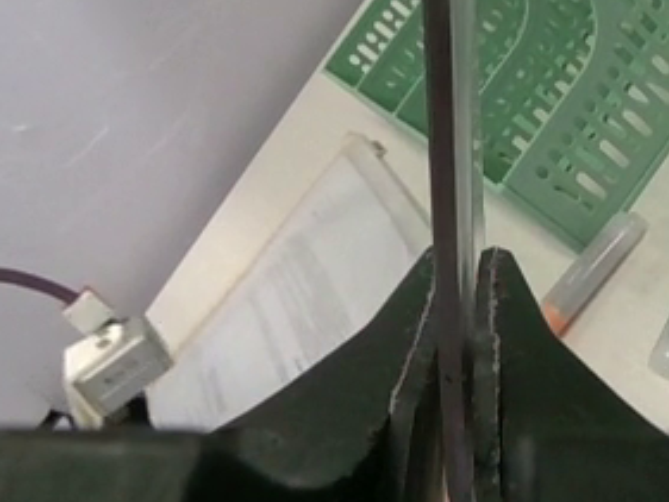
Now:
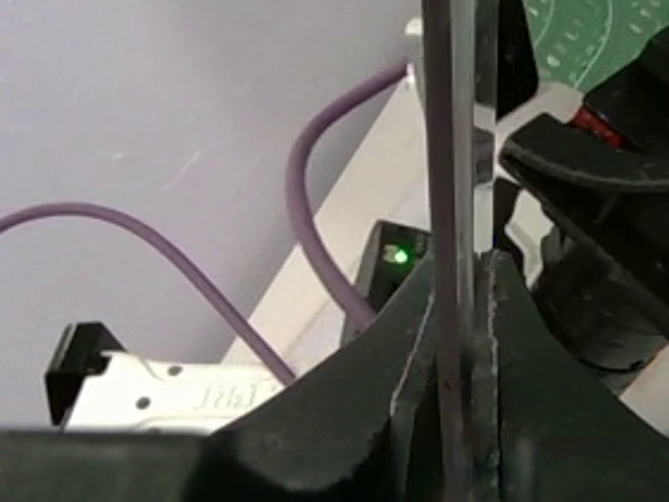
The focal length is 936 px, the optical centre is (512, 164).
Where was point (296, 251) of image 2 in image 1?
[204, 234]
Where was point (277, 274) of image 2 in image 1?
[184, 258]
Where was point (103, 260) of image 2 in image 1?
[2, 235]
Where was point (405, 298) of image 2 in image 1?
on the gripper
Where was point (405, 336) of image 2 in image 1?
on the gripper
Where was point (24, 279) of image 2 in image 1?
out of view
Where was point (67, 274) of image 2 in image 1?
out of view
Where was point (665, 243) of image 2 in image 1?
moved
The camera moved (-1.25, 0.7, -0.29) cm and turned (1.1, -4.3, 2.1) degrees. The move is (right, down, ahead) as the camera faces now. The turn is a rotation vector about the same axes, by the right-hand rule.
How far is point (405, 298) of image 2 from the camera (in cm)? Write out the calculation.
Same point in image 1: it moves with the camera, so can't triangulate
Depth ~ 11.8 cm
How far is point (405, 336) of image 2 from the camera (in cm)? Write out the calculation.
Same point in image 1: it moves with the camera, so can't triangulate
Depth ~ 10.3 cm
